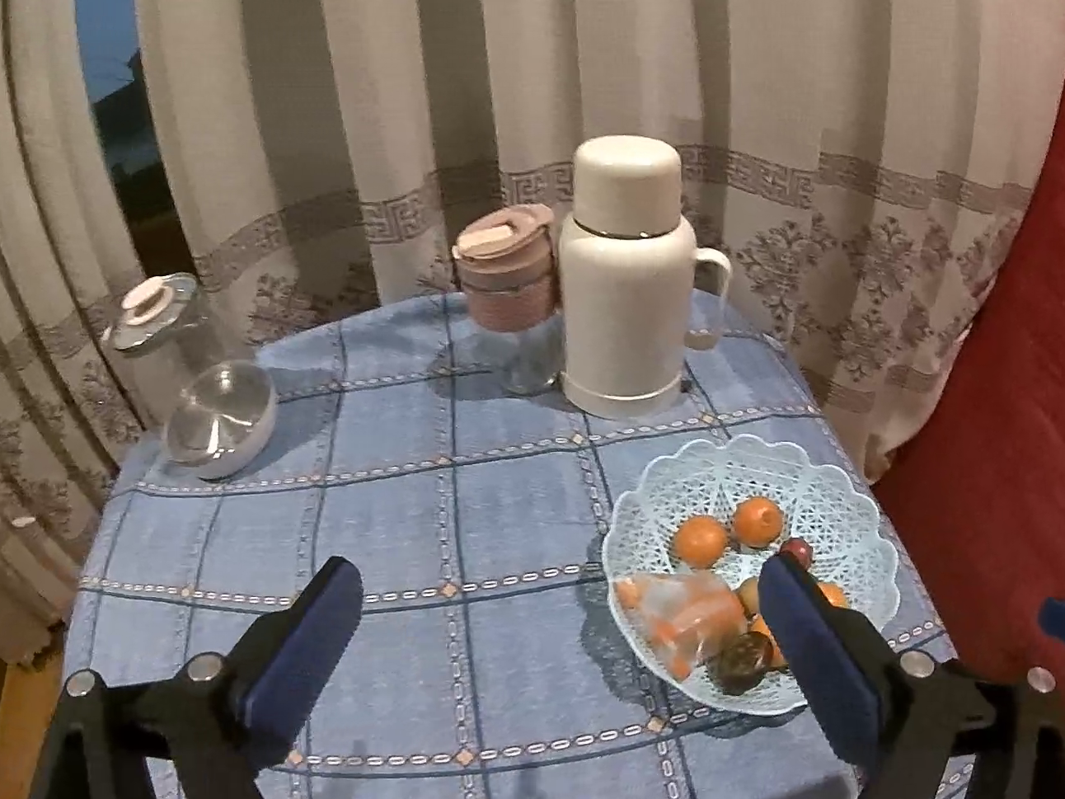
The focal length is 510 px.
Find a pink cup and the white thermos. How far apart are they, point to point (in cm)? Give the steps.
Pink cup: at (502, 276), depth ≈ 40.0 cm
White thermos: at (626, 276), depth ≈ 38.4 cm
Difference in the image plane ≈ 9.9 cm
Depth difference = 40.0 - 38.4 = 1.6 cm
Straight-line distance = √(difference in the image plane² + depth difference²) = √(9.9² + 1.6²) = 10.0 cm
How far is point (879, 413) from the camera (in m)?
0.904
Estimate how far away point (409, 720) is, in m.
0.293
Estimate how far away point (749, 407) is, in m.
0.485
